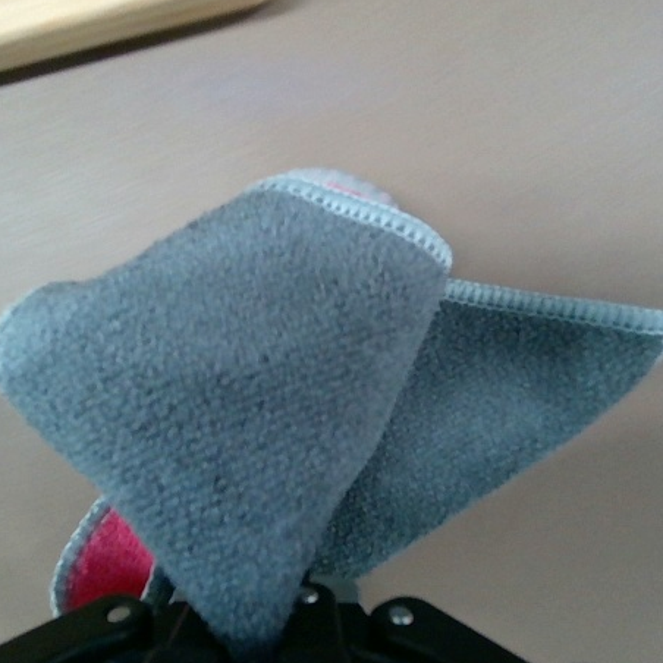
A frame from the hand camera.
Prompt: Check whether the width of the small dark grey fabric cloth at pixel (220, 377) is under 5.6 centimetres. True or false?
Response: false

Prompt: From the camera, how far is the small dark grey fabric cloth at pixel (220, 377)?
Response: The small dark grey fabric cloth at pixel (220, 377) sits about 11.7 centimetres away.

